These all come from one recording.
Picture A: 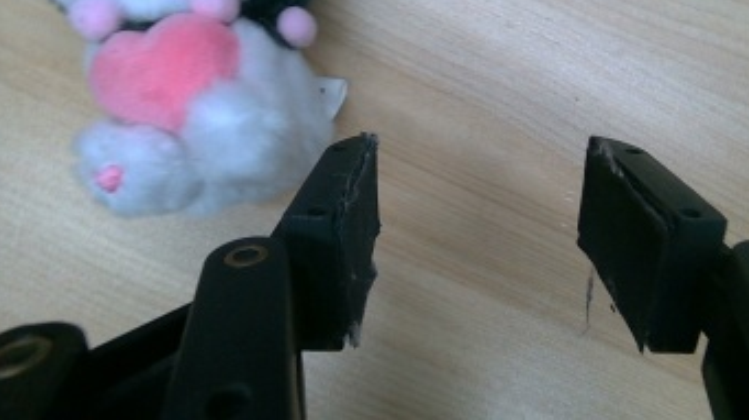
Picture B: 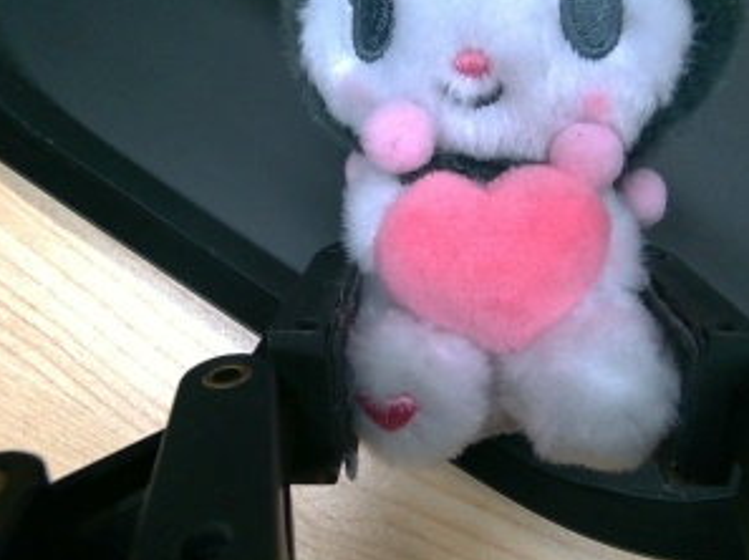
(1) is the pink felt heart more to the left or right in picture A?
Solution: left
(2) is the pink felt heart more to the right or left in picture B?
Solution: right
